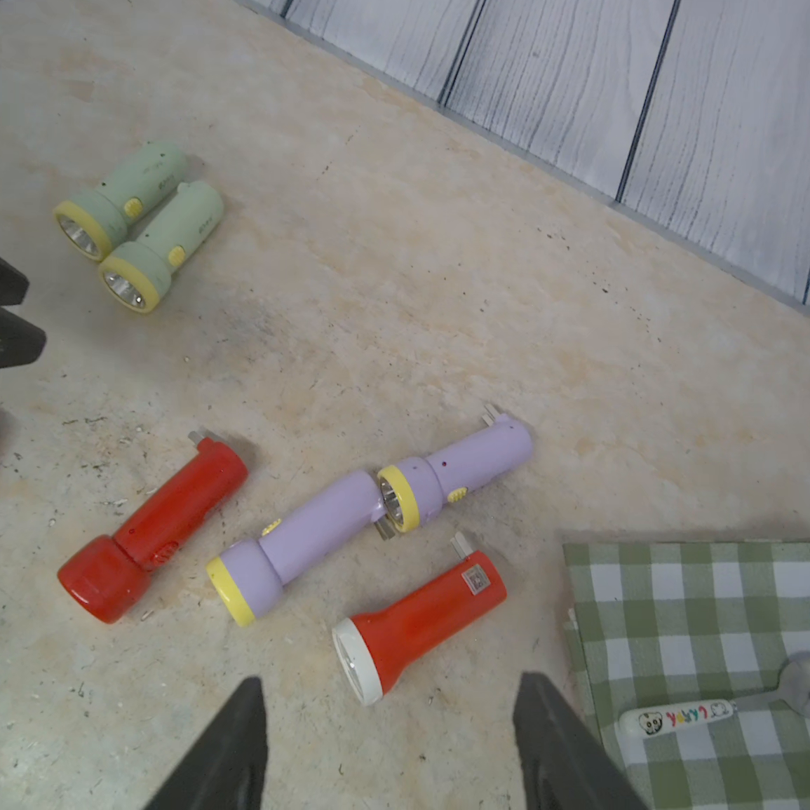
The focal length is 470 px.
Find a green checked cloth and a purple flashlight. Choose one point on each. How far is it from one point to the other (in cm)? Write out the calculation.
Green checked cloth: pixel (689, 624), depth: about 33.3 cm
Purple flashlight: pixel (399, 501), depth: about 31.8 cm
Offset across the image: about 22.1 cm
Depth offset = 33.3 - 31.8 = 1.5 cm
Straight-line distance = sqrt(offset across the image^2 + depth offset^2) = sqrt(22.1^2 + 1.5^2) = 22.2 cm
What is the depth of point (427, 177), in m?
0.49
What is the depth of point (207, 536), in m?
0.33
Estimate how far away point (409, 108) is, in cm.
53.0
